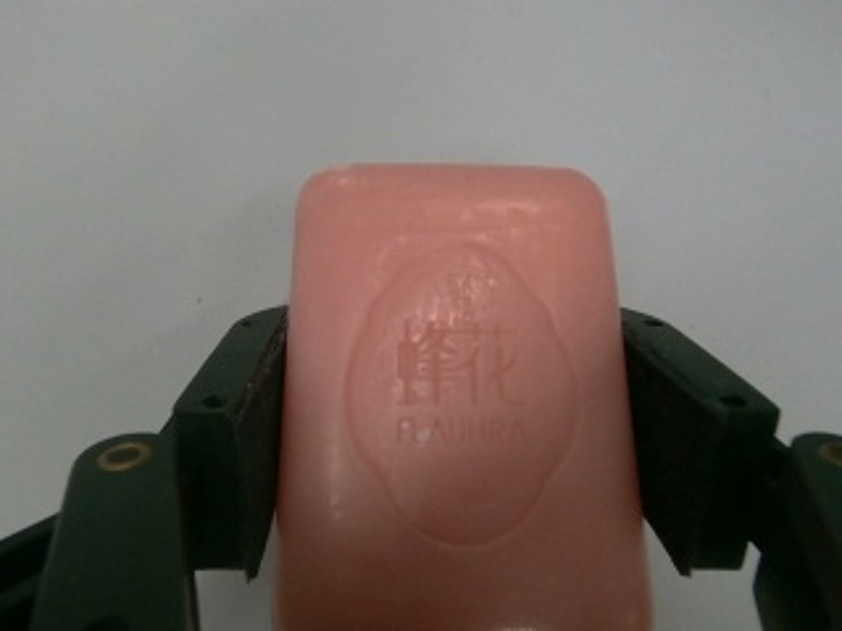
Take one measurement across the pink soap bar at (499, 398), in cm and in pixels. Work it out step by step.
Real size ≈ 4.6 cm
Opposite edges: (285, 398), (624, 398)
Size in pixels = 624 − 285 = 339 px
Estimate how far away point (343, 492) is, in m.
0.07
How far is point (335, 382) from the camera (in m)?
0.07
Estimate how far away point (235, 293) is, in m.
0.12
